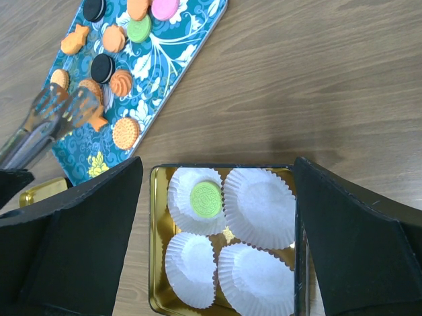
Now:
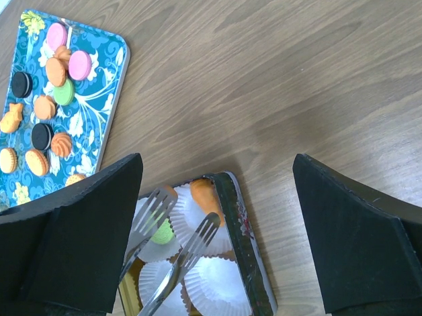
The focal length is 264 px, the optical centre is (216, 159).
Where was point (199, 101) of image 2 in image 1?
[293, 82]
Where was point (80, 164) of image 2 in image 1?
[135, 108]
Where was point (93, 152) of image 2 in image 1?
[153, 101]
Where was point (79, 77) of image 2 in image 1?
[161, 17]
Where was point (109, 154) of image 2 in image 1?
[170, 108]
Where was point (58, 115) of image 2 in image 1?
[126, 50]
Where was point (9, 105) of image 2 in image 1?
[76, 26]
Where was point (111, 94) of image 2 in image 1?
[191, 46]
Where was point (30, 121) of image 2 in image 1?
[93, 49]
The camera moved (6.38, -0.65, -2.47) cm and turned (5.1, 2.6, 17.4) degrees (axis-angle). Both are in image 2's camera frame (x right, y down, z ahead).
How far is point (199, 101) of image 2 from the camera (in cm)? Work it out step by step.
Same point in image 1: (293, 82)
Lens distortion: small
With the camera's turn undone = (293, 82) rotated by (-5.1, -2.6, -17.4) degrees = (257, 90)
Shift in x = 257 - 199 = 58 px
Pixels from centre = 257 - 216 = 41 px
Depth = (focal length · move right - pixels from centre · move ahead) / shift = (264 · 6.38 - 41 · (-2.47)) / 58 = (1684.32 - (-101.27)) / 58 = 1785.59 / 58 = 30.8 cm
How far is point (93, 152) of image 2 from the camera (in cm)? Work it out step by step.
Same point in image 1: (153, 101)
Lens distortion: small
With the camera's turn undone = (153, 101) rotated by (-5.1, -2.6, -17.4) degrees = (130, 147)
Shift in x = 130 - 93 = 37 px
Pixels from centre = 130 - 216 = -86 px
Depth = (focal length · move right - pixels from centre · move ahead) / shift = (264 · 6.38 - (-86) · (-2.47)) / 37 = (1684.32 - 212.42) / 37 = 1471.9 / 37 = 39.8 cm
